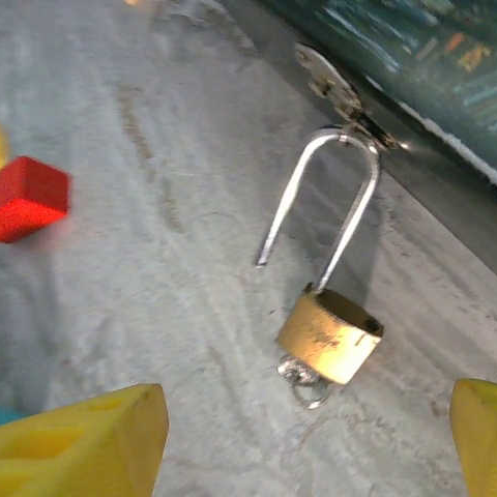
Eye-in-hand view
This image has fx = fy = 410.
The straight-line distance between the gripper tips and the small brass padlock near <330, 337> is 4 centimetres.
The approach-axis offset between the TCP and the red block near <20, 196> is 14 centimetres.
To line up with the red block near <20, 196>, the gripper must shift left.
